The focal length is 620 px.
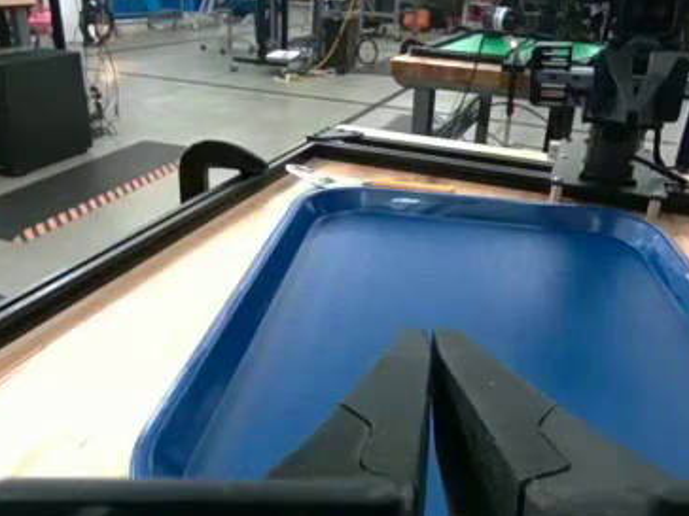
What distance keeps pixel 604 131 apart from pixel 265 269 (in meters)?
0.428

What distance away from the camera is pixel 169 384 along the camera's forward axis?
0.380 meters

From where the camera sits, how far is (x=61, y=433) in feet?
1.117

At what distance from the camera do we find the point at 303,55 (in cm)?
565.0

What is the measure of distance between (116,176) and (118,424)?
3164 millimetres

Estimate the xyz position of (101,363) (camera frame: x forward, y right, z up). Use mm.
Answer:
(399, -154, -67)

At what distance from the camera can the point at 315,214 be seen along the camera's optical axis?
2.013 feet

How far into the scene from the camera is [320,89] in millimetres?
5165

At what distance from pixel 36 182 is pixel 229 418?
324.4 cm

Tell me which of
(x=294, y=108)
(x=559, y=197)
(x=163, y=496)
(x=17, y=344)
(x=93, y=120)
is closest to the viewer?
(x=163, y=496)

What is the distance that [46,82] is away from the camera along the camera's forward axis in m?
3.308

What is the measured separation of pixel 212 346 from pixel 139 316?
99 mm

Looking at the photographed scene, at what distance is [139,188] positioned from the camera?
3.147m

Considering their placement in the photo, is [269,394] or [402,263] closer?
[269,394]

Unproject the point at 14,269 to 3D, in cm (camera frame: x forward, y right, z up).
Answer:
(235.2, -123.3, -4.2)

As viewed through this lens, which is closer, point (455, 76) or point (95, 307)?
point (95, 307)

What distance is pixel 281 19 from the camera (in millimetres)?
5601

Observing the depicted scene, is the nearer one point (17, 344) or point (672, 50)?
point (17, 344)

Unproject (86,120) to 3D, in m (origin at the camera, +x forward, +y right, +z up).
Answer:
(3.612, -1.491, 0.801)

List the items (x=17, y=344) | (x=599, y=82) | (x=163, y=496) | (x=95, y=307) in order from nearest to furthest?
(x=163, y=496) < (x=17, y=344) < (x=95, y=307) < (x=599, y=82)

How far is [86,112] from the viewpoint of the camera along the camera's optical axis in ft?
11.814

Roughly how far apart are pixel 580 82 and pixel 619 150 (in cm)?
17.1

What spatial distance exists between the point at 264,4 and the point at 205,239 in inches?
215.47
